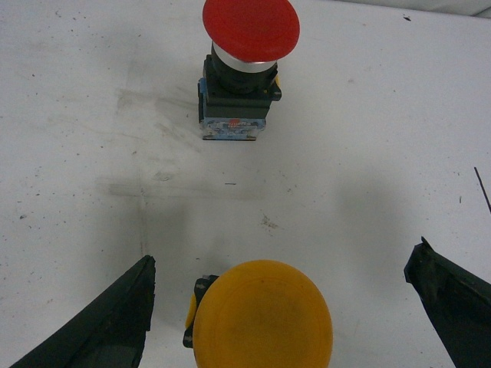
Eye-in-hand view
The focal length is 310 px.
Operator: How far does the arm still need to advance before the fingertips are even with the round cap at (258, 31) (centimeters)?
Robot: 5.3 cm ahead.
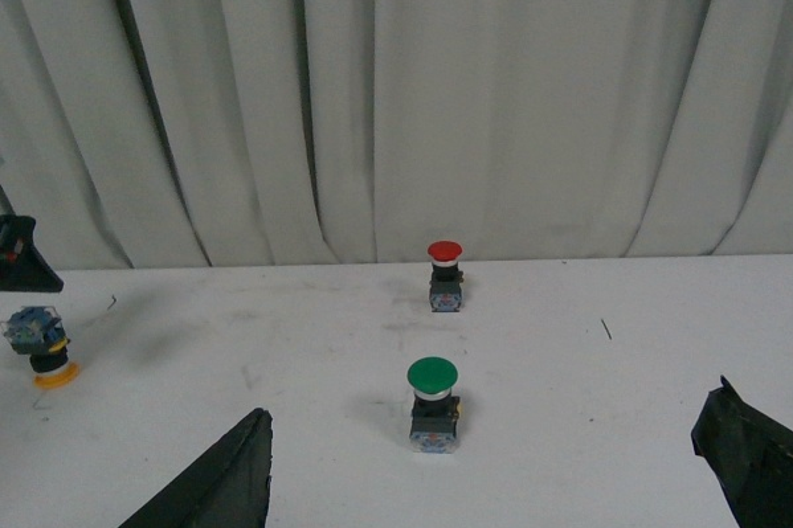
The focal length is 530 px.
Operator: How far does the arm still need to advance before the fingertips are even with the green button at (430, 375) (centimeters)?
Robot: 23.4 cm ahead.
